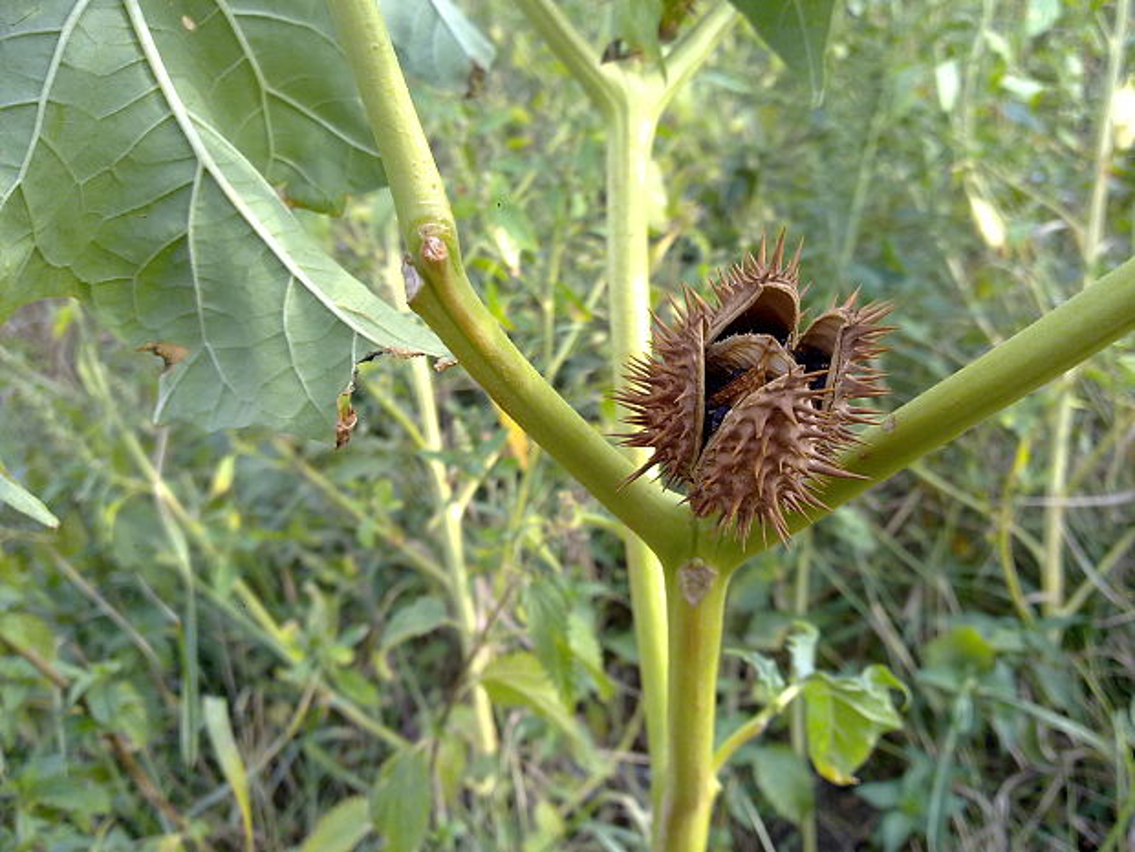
**Give the 3D distance separating the thorny seed capsule at pixel [753, 394] and the surface at [6, 35]. Roughly is fine.**
147 millimetres

**Give the 3D distance separating the surface at [121, 26] and the green plant stem at pixel [625, 347]. Roughly is fine.**
111 millimetres

**Give the 3D distance separating the surface at [277, 28] and the green leaf at pixel [848, 719]. Roughly is fine.**
178 millimetres

**From where this photo was taken, how far away is the green leaf at pixel [848, 719]? Roughly is fine.**
311 millimetres

**Please determine whether the surface at [590, 167] is closer to the camera than the thorny seed capsule. Yes or no?**
no

**Are the camera and the green plant stem at pixel [625, 347] separated by more than 500 millimetres? Yes or no?**
no

**Is the surface at [277, 28] in excess of 200 millimetres from the lens? Yes or no?**
yes

**please estimate depth for the surface at [121, 26]
Roughly is fine.**
271 millimetres

